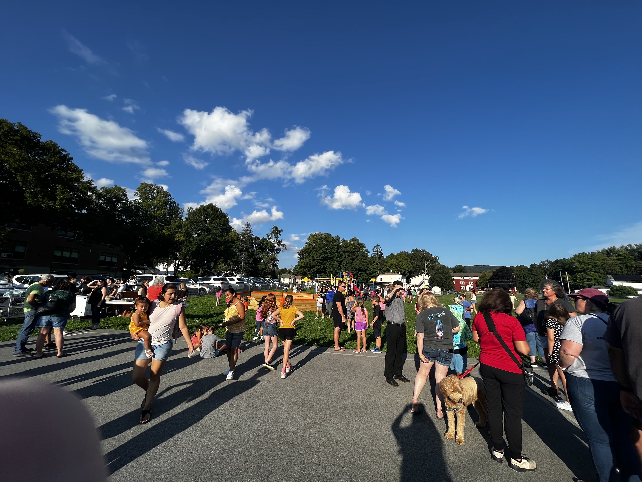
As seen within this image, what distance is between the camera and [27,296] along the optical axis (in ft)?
22.9

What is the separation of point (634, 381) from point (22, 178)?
35095 millimetres

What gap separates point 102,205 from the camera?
114ft

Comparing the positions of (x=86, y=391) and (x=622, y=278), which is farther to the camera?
(x=622, y=278)

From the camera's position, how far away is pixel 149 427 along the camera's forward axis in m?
4.15

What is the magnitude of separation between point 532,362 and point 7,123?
1465 inches

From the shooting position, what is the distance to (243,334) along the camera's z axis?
7070 mm

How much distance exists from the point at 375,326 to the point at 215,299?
1690 centimetres

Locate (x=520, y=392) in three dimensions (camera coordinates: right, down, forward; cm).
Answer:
(234, 178, 356)

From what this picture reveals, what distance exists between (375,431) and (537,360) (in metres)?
6.71

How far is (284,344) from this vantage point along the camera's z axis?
6574mm

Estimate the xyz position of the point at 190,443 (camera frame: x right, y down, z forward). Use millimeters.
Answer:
(-1624, 2517, 3779)

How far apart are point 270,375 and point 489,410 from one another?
4.34 metres

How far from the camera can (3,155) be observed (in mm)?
24078

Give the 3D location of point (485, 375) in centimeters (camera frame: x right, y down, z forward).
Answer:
(203, 166, 376)

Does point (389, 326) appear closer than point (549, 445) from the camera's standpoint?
No

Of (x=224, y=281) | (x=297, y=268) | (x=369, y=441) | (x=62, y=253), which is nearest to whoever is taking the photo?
(x=369, y=441)

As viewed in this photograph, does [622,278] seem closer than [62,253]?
No

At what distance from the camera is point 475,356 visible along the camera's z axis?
904cm

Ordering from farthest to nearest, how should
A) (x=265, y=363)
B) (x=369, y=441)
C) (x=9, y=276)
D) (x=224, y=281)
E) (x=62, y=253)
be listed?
(x=62, y=253), (x=224, y=281), (x=9, y=276), (x=265, y=363), (x=369, y=441)

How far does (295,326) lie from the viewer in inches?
469

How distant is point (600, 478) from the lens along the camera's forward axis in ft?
9.89

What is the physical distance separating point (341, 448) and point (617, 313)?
3.24m
